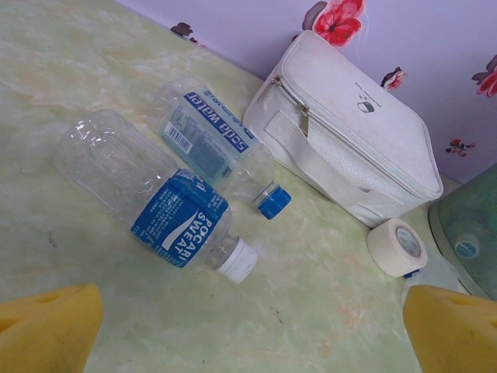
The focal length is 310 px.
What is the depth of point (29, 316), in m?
0.068
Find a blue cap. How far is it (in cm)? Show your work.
Pixel: (275, 202)
Edges: (263, 214), (286, 191)
Apparent size = sqrt((286 - 263)^2 + (214 - 191)^2) = 33 px
Actual size: about 3.2 cm
Distance from the camera = focal length * actual size / apparent size = 310 * 3.2 / 33 = 30.1 cm
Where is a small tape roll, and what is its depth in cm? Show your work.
Pixel: (396, 248)
Edges: (382, 224), (410, 271)
Apparent size = sqrt((410 - 382)^2 + (271 - 224)^2) = 55 px
Actual size: about 6.4 cm
Distance from the camera = focal length * actual size / apparent size = 310 * 6.4 / 55 = 36.1 cm
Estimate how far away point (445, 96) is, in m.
0.571
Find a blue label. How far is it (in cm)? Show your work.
Pixel: (182, 215)
Edges: (154, 252), (206, 183)
Apparent size = sqrt((206 - 154)^2 + (252 - 183)^2) = 86 px
Actual size: about 6.1 cm
Distance from the camera = focal length * actual size / apparent size = 310 * 6.1 / 86 = 22.0 cm
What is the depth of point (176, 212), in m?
0.205
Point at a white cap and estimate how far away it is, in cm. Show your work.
Pixel: (241, 263)
Edges: (228, 278), (250, 247)
Apparent size = sqrt((250 - 228)^2 + (278 - 247)^2) = 38 px
Actual size: about 2.8 cm
Distance from the camera = focal length * actual size / apparent size = 310 * 2.8 / 38 = 22.8 cm
